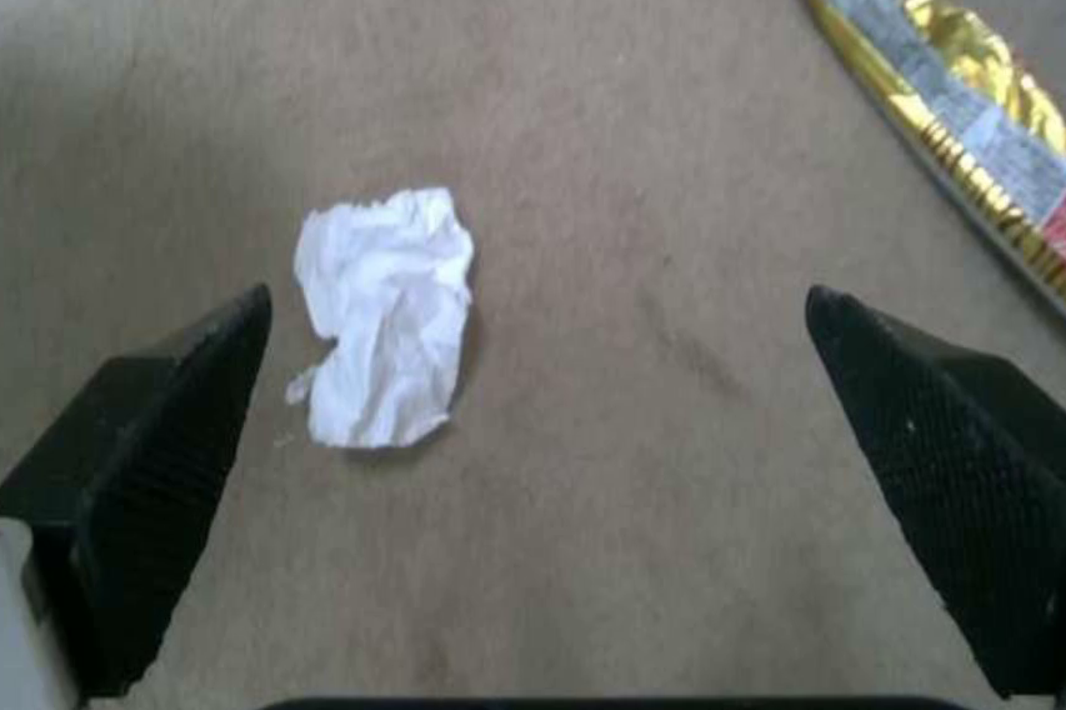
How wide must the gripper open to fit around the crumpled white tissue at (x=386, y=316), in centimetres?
I'd say 7.7 centimetres.
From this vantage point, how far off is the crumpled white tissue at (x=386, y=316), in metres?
0.264 metres from the camera.
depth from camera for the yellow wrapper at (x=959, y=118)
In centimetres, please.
About 29.9 centimetres.
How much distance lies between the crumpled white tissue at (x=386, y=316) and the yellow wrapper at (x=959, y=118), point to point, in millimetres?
Approximately 289 millimetres.
